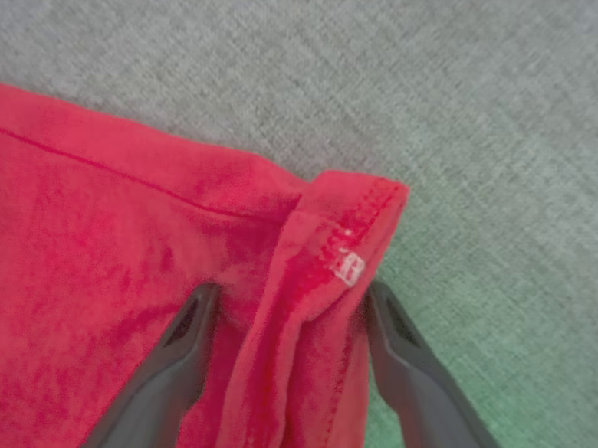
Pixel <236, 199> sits 10.3 centimeters from the camera.
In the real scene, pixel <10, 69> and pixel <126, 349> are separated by 8.8 centimeters, point to point.
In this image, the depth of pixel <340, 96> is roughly 10.6 centimeters.
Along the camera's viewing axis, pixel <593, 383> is 10.8 centimeters out.
